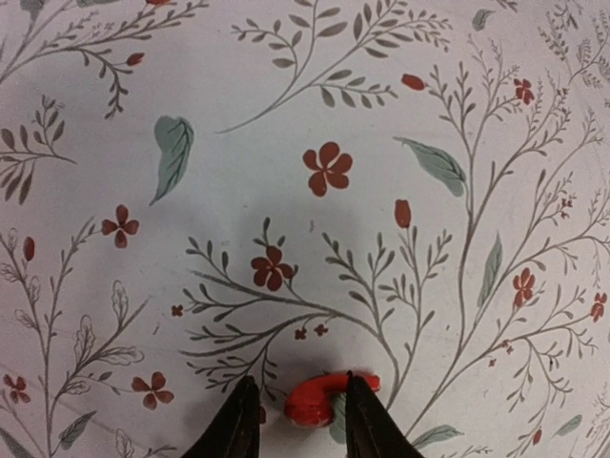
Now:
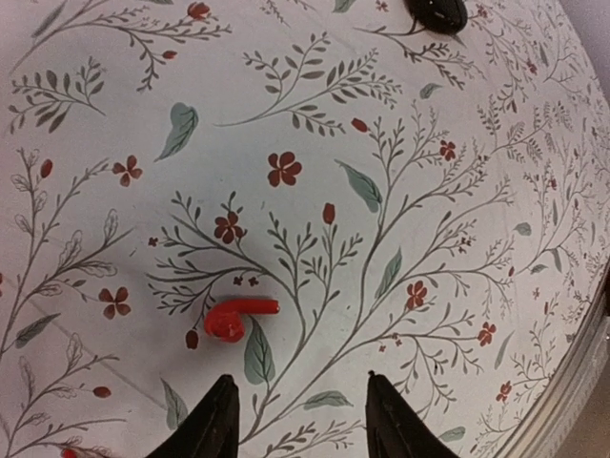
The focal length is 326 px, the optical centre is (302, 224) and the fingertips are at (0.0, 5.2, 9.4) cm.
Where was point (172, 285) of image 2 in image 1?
[216, 359]
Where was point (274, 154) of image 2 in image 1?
[309, 150]
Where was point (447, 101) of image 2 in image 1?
[505, 29]
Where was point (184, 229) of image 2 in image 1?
[212, 285]
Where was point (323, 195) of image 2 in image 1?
[390, 190]
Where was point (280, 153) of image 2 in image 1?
[318, 147]
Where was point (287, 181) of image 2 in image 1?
[337, 184]
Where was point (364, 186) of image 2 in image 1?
[440, 164]
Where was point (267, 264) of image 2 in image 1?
[335, 303]
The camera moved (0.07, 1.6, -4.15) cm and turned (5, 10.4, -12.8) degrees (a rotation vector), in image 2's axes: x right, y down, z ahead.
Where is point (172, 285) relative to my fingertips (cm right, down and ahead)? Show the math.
In image 1: (216, 359)
Lens distortion: significant, but it mostly cancels in the depth
Without the rotation = (216, 359) rotated by (-5, -10.4, 12.8) degrees = (108, 373)
Parallax in y = 373 - 285 = 88 px
Pixels from centre = 373 - 224 = 149 px
Depth = (focal length * move down - pixels from centre * move ahead) / parallax = (326 * 1.6 - 149 * (-4.15)) / 88 = (521.6 - (-618.35)) / 88 = 1139.95 / 88 = 13.0 cm
Right of the camera ~ -5.6 cm
Down from the camera ~ 2.6 cm
Offset = (right, down, depth) - fingertips = (-5.6, 2.6, 13.0) - (0.0, 5.2, 9.4) = (-5.6, -2.6, 3.6) cm
Between the fingers? no
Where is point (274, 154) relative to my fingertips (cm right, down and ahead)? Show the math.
In image 1: (309, 150)
Lens distortion: small
Without the rotation = (309, 150) rotated by (-5, -10.4, 12.8) degrees = (263, 176)
Parallax in y = 176 - 154 = 22 px
Pixels from centre = 176 - 224 = -48 px
Depth = (focal length * move down - pixels from centre * move ahead) / parallax = (326 * 1.6 - (-48) * (-4.15)) / 22 = (521.6 - 199.2) / 22 = 322.4 / 22 = 14.7 cm
Right of the camera = (x - centre x) * depth / focal length = (274 - 302) * 14.7 / 326 = -1.3 cm
Down from the camera = (y - centre y) * depth / focal length = (154 - 224) * 14.7 / 326 = -3.2 cm
Offset = (right, down, depth) - fingertips = (-1.3, -3.2, 14.7) - (0.0, 5.2, 9.4) = (-1.3, -8.4, 5.3) cm
Between the fingers? no
